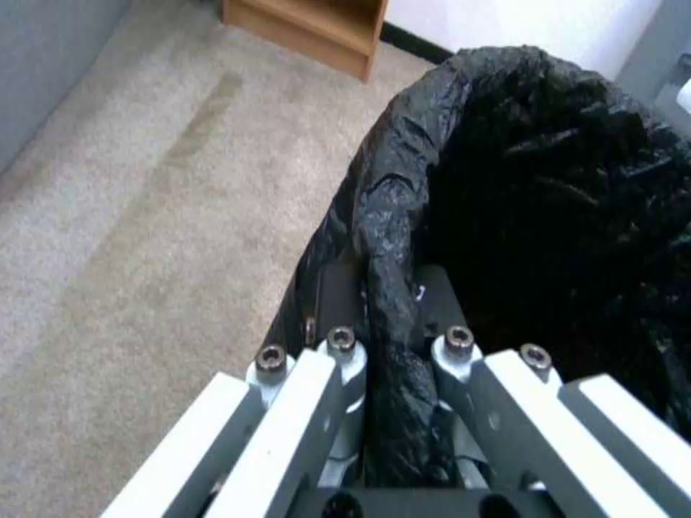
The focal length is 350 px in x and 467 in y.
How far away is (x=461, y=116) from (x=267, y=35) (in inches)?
35.28

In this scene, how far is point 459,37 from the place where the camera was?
117.5cm

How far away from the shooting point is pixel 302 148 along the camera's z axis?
0.691m

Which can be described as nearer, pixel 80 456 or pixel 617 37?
pixel 80 456

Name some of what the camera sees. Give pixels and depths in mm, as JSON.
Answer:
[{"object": "trash bin", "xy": [548, 180], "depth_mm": 190}]

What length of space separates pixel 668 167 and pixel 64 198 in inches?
23.98

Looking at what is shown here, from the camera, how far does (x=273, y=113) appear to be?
73.2 centimetres

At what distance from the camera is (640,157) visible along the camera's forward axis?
175 mm

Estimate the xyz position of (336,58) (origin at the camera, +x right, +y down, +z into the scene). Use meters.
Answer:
(-0.025, -0.400, 0.936)

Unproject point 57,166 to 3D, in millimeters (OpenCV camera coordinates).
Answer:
(-407, -98, 491)

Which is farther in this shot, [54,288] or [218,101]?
[218,101]

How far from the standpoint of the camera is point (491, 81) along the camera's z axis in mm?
167

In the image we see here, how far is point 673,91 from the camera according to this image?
0.937 meters

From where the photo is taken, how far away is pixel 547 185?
0.191 meters

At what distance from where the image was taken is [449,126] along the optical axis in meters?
0.153

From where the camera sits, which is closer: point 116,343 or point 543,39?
point 116,343

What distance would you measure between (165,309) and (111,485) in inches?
6.02

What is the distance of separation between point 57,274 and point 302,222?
31.9cm
